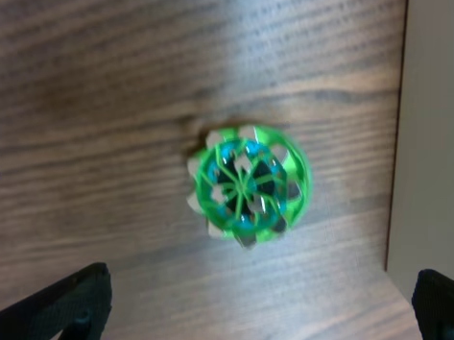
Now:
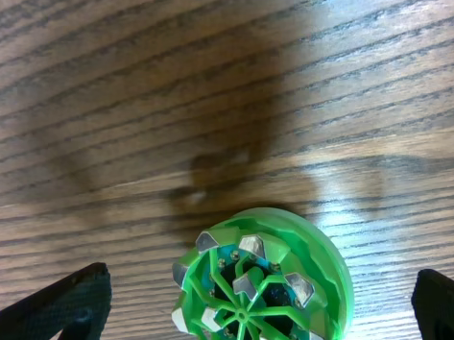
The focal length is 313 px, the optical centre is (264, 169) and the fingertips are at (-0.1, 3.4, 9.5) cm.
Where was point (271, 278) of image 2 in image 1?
[260, 157]
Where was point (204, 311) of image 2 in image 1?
[212, 190]
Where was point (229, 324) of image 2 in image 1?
[230, 199]
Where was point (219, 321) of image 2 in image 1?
[224, 193]
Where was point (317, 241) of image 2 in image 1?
[286, 138]
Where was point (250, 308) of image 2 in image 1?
[246, 180]
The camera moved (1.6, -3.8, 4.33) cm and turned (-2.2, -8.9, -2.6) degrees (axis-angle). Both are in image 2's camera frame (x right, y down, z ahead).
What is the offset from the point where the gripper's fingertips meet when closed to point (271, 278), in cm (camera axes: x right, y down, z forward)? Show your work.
Same point in image 1: (260, 157)
Lens distortion: small
Corrected for the turn = (260, 157) rotated by (2.2, 8.9, 2.6) degrees = (310, 146)
Disparity in y = 146 - 278 = -132 px
Pixels from centre = 146 - 169 = -23 px
Depth = (focal length * move down - pixels from centre * move ahead) / disparity = (313 * (-3.8) - (-23) * 4.33) / (-132) = (-1189.4 - (-99.59)) / (-132) = -1089.81 / (-132) = 8.3 cm
Right of the camera = (x - centre x) * depth / focal length = (271 - 264) * 8.3 / 313 = 0.2 cm
Down from the camera = (y - centre y) * depth / focal length = (278 - 169) * 8.3 / 313 = 2.9 cm
From the fingertips = (right, down, depth) - fingertips = (0.2, 2.9, 8.3) - (-0.1, 3.4, 9.5) = (0.3, -0.5, -1.2) cm
If I closed now, would that point be between the fingertips? yes
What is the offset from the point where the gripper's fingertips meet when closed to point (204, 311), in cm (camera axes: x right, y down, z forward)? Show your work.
Same point in image 1: (212, 190)
Lens distortion: small
Corrected for the turn = (212, 190) rotated by (2.2, 8.9, 2.6) degrees = (261, 176)
Disparity in y = 176 - 311 = -135 px
Pixels from centre = 176 - 169 = 7 px
Depth = (focal length * move down - pixels from centre * move ahead) / disparity = (313 * (-3.8) - 7 * 4.33) / (-135) = (-1189.4 - 30.31) / (-135) = -1219.71 / (-135) = 9.0 cm
Right of the camera = (x - centre x) * depth / focal length = (204 - 264) * 9.0 / 313 = -1.7 cm
Down from the camera = (y - centre y) * depth / focal length = (311 - 169) * 9.0 / 313 = 4.1 cm
From the fingertips = (right, down, depth) - fingertips = (-1.7, 4.1, 9.0) - (-0.1, 3.4, 9.5) = (-1.6, 0.7, -0.5) cm
If I closed now, would that point be between the fingertips? yes
